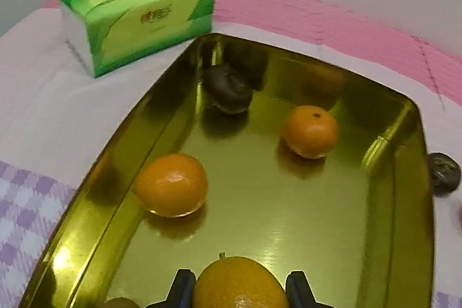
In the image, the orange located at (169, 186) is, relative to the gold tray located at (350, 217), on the left.
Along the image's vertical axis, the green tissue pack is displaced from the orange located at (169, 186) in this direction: up.
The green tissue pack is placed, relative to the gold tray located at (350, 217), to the left in this shot.
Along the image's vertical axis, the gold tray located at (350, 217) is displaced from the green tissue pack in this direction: down.
